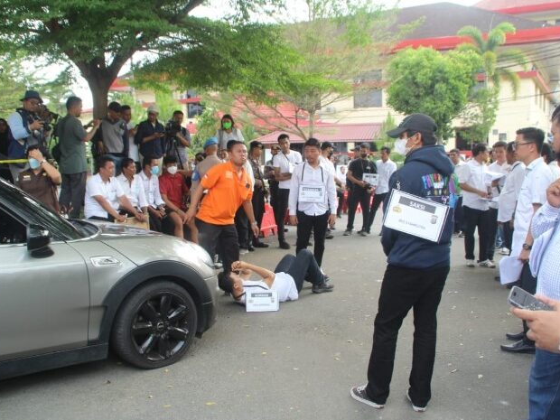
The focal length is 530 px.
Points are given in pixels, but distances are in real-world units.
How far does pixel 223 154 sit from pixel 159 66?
89.6 inches

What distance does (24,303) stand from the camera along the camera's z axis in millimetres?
3658

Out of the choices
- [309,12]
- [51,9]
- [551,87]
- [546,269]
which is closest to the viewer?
[546,269]

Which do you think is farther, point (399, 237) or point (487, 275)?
point (487, 275)

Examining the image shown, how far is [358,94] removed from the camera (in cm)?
2906

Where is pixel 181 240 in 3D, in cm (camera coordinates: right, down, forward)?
(-90, 28, 483)

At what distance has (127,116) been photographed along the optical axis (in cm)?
939

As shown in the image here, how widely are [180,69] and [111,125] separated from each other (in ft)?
4.82

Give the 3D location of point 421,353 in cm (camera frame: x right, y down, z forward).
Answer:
(97, 99, 366)

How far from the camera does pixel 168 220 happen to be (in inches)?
340

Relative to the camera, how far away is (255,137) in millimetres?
32330

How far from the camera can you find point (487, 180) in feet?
27.4

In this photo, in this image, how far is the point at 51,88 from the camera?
818cm

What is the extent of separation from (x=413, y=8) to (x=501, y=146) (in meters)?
43.1

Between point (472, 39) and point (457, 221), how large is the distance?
20.9 metres

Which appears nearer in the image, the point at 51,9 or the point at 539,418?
the point at 539,418

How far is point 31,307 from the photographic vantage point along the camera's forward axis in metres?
3.69

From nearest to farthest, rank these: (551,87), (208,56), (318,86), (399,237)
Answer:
(399,237) < (208,56) < (318,86) < (551,87)

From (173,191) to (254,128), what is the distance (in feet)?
69.6

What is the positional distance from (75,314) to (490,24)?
43743mm

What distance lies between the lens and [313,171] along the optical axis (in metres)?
7.45

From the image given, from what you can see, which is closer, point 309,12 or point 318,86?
point 318,86

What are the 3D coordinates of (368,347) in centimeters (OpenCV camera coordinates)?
(81, 126, 489)
